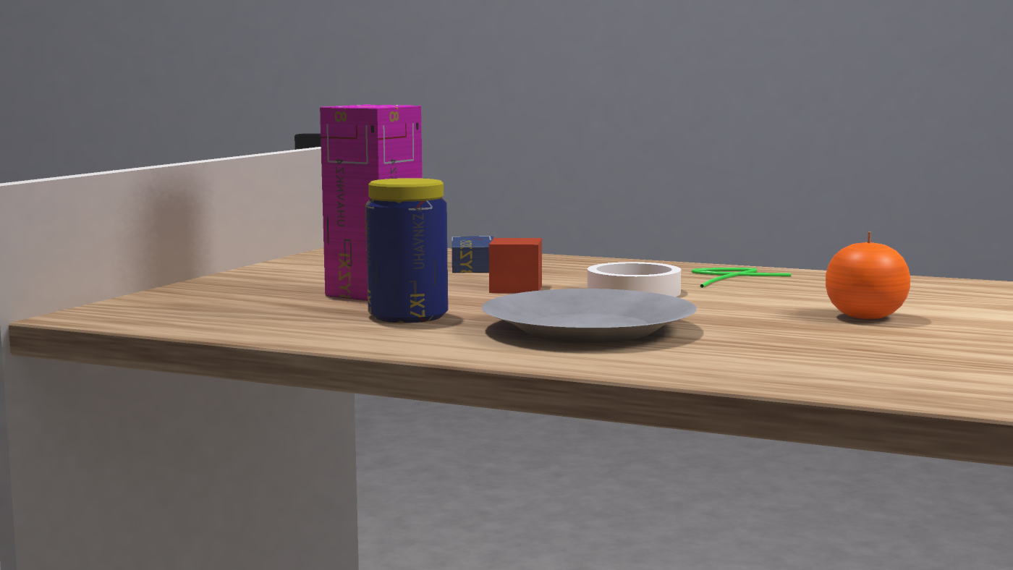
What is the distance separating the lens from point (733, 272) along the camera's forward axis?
1467mm

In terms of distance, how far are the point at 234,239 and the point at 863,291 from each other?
0.712 m

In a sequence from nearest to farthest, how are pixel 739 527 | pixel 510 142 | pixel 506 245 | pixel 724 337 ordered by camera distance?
pixel 724 337, pixel 506 245, pixel 739 527, pixel 510 142

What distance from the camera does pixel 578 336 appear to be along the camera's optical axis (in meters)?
1.118

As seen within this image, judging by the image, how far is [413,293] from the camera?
3.958ft

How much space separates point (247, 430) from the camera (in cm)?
157.8

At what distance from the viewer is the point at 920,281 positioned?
142.3 cm

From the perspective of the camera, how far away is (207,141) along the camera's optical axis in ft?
16.103

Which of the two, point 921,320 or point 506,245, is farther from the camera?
point 506,245

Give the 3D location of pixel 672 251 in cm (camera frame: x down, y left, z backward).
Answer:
(-11.2, -55.5, -452.4)

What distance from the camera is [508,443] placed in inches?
147.71

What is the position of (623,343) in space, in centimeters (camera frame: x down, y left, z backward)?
(4.9, -9.7, -112.3)

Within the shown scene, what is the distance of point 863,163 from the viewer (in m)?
4.316

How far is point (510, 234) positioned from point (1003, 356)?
3.624 metres

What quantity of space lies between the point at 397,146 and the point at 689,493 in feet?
7.113

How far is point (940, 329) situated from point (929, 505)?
219.0 centimetres

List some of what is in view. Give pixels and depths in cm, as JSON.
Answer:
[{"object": "box", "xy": [346, 176], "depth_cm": 132.0}]

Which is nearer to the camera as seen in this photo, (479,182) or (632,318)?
(632,318)
